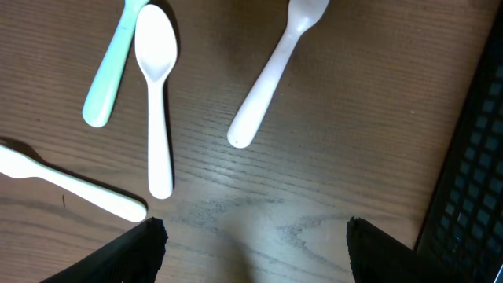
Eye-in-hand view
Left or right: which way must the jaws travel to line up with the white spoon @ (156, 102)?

Left.

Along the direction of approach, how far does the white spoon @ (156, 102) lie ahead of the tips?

Roughly 13.0 cm.

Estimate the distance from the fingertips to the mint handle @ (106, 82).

Roughly 18.1 cm.

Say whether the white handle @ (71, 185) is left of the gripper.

Yes.

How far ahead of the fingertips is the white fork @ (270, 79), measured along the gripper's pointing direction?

Roughly 13.4 cm.

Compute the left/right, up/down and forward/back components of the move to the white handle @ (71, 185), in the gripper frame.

Left 16.9 cm, then down 6.7 cm, then forward 12.2 cm.

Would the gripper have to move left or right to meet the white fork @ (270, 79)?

Right.

